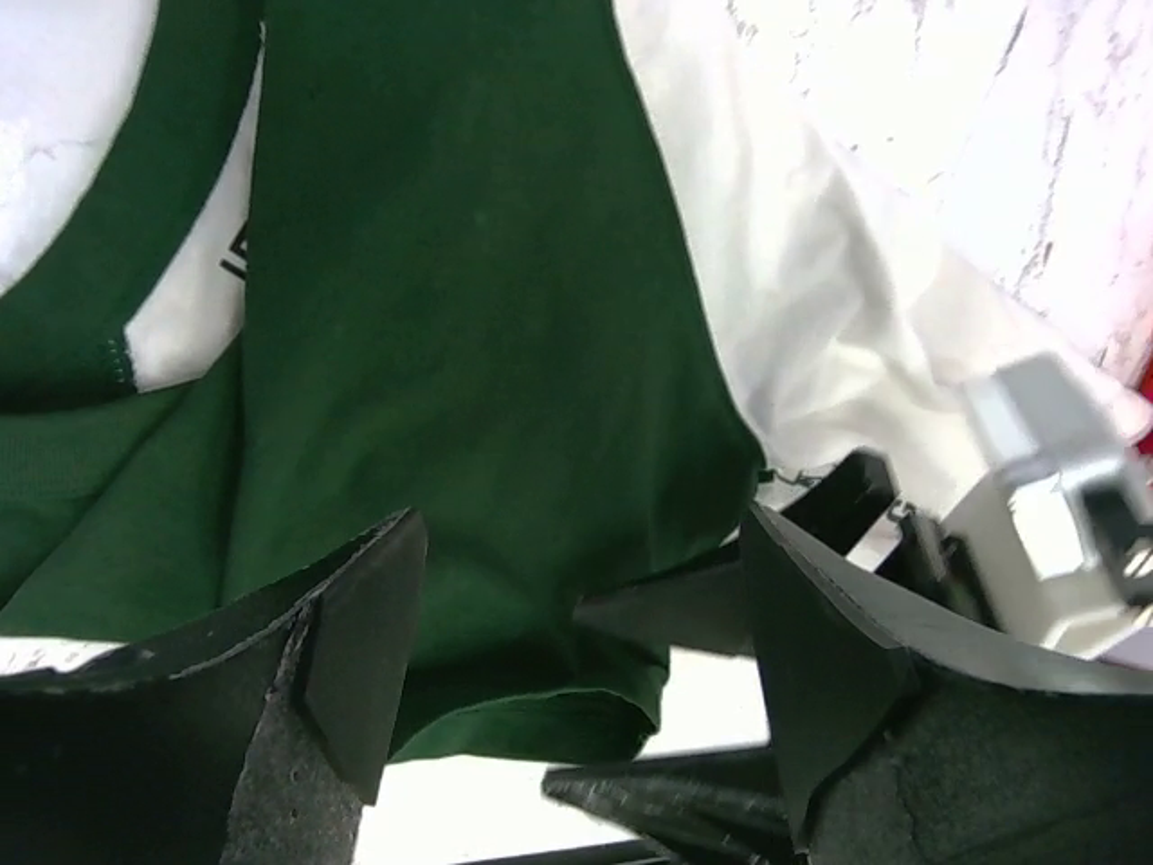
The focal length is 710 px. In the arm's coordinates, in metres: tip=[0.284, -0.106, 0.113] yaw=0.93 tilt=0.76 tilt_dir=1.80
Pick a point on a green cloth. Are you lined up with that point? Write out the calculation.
Green cloth: at (474, 346)
Where the gripper would land if lowered vertically: (424, 412)
Gap right in the picture ~ 0.018 m
Gap up in the picture ~ 0.019 m
Picture right, in the arm's axes = (cos(yaw), sin(yaw)) = (cos(0.93), sin(0.93)) = (0.598, 0.802)
Picture up, in the arm's axes = (-sin(yaw), cos(yaw)) = (-0.802, 0.598)
Move = gap right * picture right + gap up * picture up = 0.018 * (0.598, 0.802) + 0.019 * (-0.802, 0.598) = (-0.004, 0.026) m
Goal = tip + move = (0.284, -0.106) + (-0.004, 0.026) = (0.280, -0.080) m
Distance to move = sqrt((-0.004)**2 + 0.026**2) = 0.026 m
Lined up (within 0.02 m)? 0.026 >= 0.02, so no
